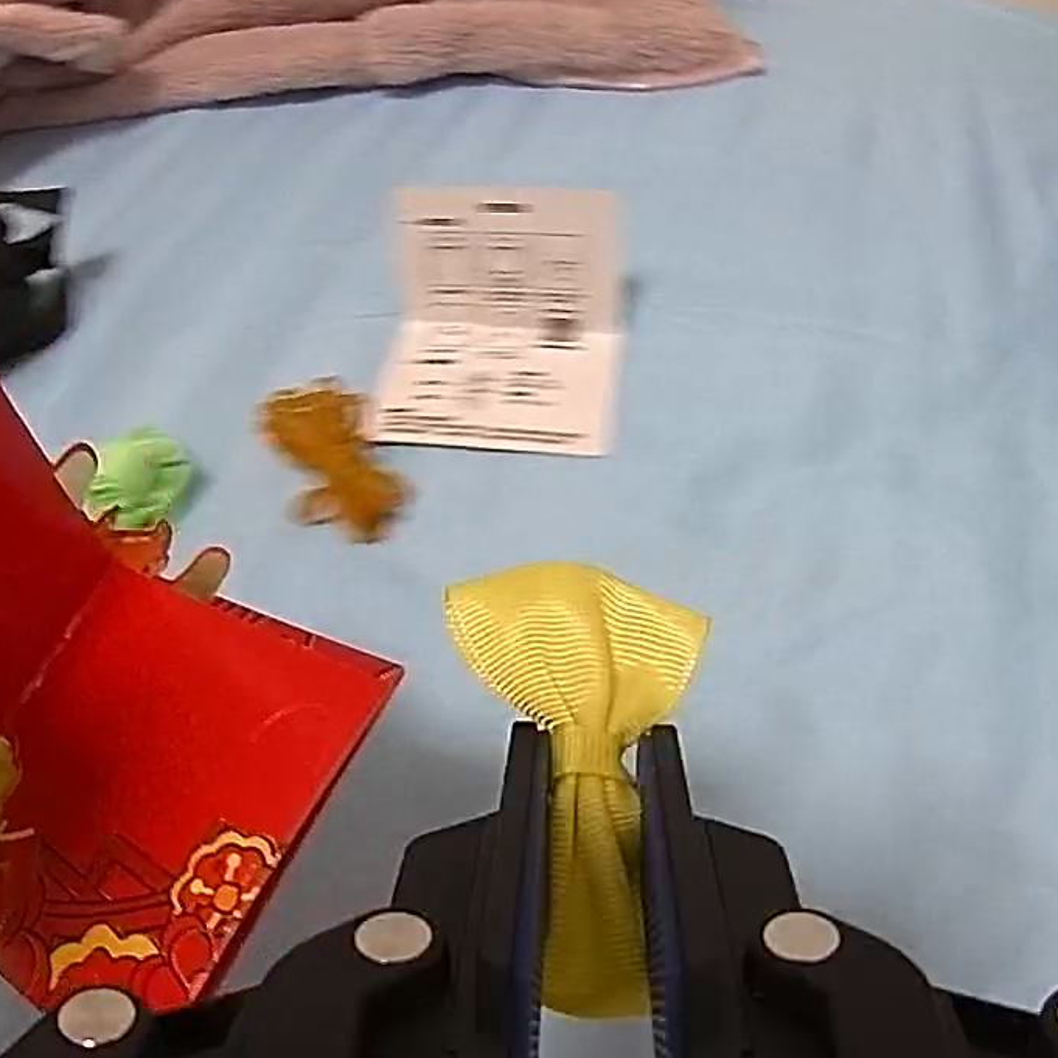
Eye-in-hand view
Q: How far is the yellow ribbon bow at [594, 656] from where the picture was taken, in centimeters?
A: 11.7 centimeters.
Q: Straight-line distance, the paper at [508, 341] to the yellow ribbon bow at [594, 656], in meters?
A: 0.271 meters.
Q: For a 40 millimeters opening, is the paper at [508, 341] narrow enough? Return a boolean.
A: False
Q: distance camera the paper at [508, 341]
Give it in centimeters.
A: 37.1 centimeters.
